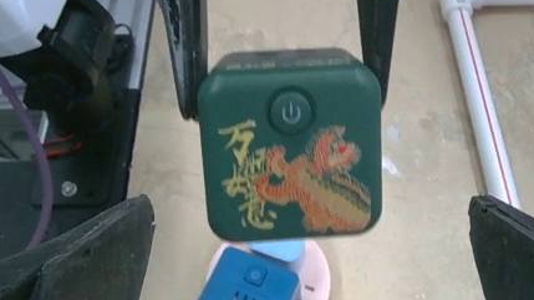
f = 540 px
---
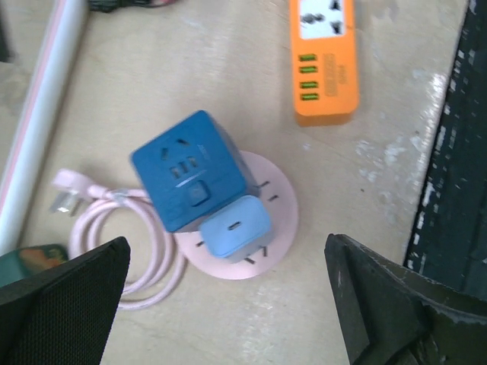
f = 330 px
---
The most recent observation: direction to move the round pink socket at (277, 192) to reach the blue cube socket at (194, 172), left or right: left
